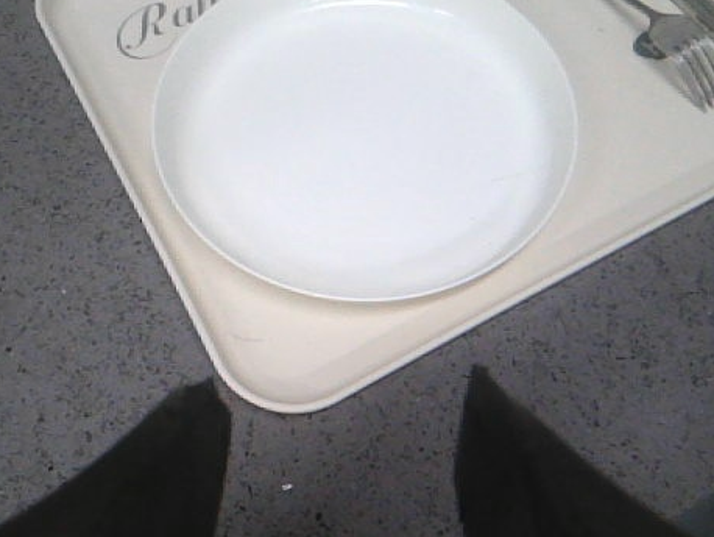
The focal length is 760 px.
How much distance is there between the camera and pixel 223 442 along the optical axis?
12.5 centimetres

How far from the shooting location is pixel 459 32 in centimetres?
37.4

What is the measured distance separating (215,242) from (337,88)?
10.3cm

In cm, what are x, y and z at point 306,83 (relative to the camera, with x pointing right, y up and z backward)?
(-2.4, 8.8, -36.3)

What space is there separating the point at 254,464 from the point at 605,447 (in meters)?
0.132

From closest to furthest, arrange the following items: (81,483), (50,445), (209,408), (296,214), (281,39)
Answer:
(81,483), (209,408), (50,445), (296,214), (281,39)

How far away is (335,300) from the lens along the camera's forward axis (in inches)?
12.33

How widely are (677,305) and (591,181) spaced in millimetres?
65

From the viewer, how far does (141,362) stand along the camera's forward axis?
0.302m

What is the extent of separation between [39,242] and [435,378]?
177 millimetres

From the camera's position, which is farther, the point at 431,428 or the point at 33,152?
the point at 33,152

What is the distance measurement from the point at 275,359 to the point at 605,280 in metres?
0.141

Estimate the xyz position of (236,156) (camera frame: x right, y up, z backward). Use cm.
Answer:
(-5.5, 5.0, -34.3)

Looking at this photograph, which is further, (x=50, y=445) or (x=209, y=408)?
(x=50, y=445)

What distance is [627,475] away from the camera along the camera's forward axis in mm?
286

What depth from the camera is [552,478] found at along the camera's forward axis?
9.1cm

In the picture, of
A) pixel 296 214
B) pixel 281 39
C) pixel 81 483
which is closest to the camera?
pixel 81 483

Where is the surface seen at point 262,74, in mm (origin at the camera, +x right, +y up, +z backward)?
(-45, 93, -365)

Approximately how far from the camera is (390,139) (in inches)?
13.74

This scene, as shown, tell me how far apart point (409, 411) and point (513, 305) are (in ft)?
0.198

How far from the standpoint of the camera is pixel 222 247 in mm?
310

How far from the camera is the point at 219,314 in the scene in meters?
0.310

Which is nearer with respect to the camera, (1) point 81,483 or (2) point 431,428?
(1) point 81,483
